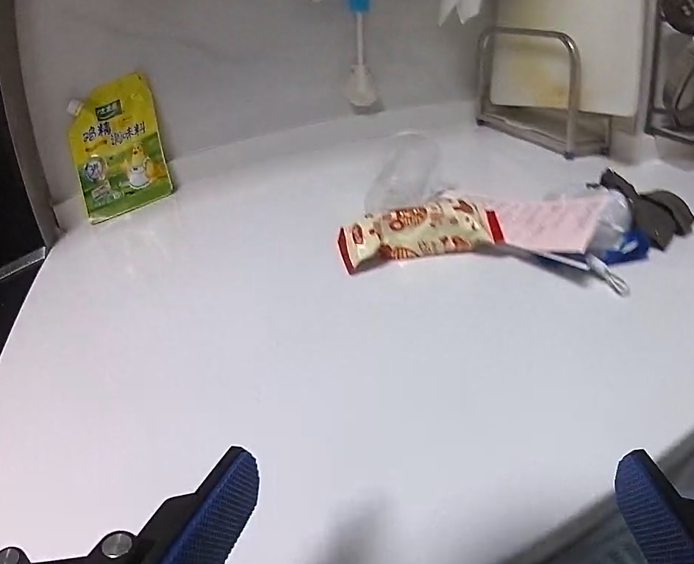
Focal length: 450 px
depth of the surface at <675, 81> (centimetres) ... 41
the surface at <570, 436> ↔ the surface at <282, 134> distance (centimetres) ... 55
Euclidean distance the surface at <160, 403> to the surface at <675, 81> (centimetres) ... 63
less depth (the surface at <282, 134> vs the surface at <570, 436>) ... surface at <570, 436>
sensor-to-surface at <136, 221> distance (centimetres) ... 51
